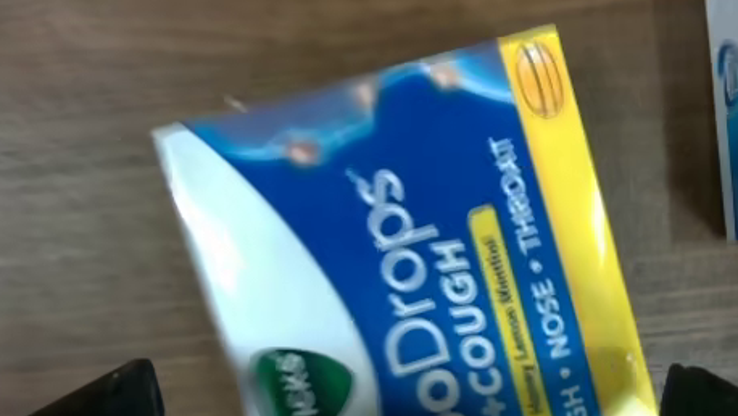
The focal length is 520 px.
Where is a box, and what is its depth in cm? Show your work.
Position in the image: (389, 199)
Endpoints: (230, 357), (614, 254)
Apparent size = sqrt((614 - 230)^2 + (357 - 254)^2) = 398 px
Physical size ≈ 7.5 cm
Depth = focal length * physical size / apparent size = 520 * 7.5 / 398 = 9.8 cm
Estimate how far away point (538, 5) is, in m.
0.132
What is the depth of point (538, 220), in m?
0.098
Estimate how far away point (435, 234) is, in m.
0.098
